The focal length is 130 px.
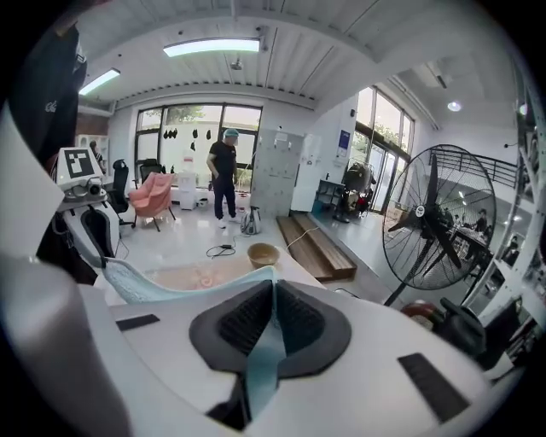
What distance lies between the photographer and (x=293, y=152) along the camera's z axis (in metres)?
2.468

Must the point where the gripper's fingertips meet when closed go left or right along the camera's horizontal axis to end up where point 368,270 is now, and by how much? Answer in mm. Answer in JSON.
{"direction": "right", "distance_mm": 1056}

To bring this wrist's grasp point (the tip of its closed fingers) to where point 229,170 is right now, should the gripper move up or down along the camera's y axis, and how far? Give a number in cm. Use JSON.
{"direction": "up", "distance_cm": 78.4}

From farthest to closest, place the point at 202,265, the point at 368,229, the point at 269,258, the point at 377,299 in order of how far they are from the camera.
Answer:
the point at 368,229 → the point at 377,299 → the point at 269,258 → the point at 202,265

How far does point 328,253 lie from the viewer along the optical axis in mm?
1568

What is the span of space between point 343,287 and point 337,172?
2.876 m

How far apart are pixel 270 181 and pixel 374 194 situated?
12.823ft

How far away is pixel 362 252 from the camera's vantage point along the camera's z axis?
4.985 ft

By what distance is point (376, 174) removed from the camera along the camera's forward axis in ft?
12.042

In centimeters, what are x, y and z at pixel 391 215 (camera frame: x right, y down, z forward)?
(432.7, -4.4, 385.8)

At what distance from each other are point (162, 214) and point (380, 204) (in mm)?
6647

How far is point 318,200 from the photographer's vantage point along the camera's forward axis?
2.930 m

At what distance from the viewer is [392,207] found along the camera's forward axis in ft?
12.746

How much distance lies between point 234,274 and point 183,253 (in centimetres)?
148.8

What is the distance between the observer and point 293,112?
8.191 feet

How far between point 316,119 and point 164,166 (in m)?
4.113

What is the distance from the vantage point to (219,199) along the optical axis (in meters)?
2.044

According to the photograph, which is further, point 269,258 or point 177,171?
point 177,171

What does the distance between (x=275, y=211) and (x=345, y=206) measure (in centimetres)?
195.0

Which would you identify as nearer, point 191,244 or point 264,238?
point 191,244

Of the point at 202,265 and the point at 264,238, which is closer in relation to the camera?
the point at 202,265

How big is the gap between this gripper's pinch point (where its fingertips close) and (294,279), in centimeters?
34.5

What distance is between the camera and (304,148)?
251.0 cm

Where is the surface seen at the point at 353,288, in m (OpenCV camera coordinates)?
(0.927, 0.848, 1.276)

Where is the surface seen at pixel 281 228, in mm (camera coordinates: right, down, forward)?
(119, 215, 2364)

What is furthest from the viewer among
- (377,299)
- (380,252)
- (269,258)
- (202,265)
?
(380,252)

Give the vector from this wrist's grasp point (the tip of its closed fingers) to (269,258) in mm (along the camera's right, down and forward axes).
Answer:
(-17, 101, 357)
